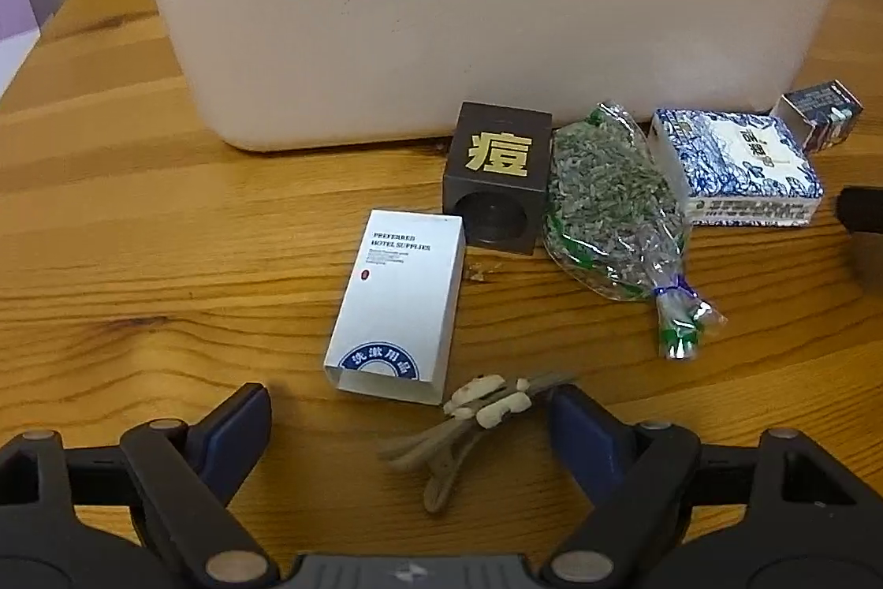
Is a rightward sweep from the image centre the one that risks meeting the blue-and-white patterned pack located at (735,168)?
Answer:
Yes.
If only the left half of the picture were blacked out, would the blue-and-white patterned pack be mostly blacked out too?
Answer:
No.
